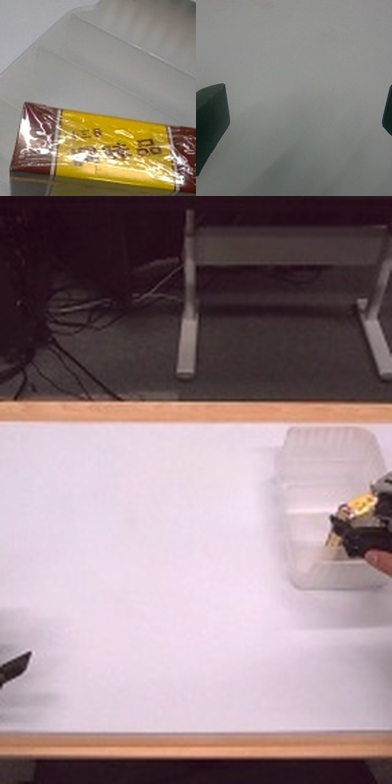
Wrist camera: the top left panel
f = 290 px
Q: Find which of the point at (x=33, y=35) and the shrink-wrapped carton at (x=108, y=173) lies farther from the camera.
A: the point at (x=33, y=35)
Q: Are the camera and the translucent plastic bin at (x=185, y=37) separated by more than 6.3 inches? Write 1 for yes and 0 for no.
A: 1
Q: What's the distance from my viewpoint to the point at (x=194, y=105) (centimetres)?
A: 23.9 centimetres
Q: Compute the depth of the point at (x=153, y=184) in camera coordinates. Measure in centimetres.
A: 8.6 centimetres
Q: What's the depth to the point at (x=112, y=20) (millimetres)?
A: 259 millimetres
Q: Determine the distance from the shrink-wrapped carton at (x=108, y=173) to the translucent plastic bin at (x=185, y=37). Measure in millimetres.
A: 187 millimetres
